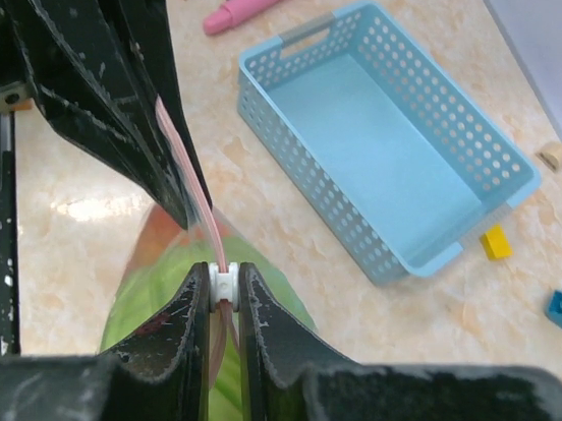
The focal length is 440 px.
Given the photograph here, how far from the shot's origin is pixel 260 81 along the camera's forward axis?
0.524 m

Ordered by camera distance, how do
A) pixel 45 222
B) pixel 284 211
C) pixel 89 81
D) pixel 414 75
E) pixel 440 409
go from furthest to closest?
pixel 414 75
pixel 284 211
pixel 45 222
pixel 89 81
pixel 440 409

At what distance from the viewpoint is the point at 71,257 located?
0.426m

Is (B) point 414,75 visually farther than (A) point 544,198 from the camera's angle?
No

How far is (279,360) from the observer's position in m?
0.073

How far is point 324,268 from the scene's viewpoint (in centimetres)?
48.6

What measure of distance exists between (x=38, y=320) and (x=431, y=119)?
0.500 metres

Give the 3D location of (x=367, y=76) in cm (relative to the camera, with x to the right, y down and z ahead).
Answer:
(11.4, -18.1, 60.7)

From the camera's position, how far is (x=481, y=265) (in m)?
0.535

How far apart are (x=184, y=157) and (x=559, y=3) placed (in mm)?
714

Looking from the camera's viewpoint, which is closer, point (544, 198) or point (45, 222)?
point (45, 222)

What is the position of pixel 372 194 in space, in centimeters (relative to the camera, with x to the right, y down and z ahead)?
(10.6, -1.9, 53.5)

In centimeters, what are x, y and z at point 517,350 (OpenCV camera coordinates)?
(25.7, 15.3, 50.3)

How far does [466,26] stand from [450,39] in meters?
0.046

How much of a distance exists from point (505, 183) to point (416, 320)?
0.630ft

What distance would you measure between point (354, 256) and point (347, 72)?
262 millimetres

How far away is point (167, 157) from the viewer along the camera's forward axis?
15.6 cm

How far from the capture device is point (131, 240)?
447mm

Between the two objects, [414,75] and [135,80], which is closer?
[135,80]

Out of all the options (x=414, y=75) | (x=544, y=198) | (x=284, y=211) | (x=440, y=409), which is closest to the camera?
(x=440, y=409)

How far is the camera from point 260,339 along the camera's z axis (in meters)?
0.084

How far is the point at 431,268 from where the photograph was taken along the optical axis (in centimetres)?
41.9

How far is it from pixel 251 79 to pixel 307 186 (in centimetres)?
12.9
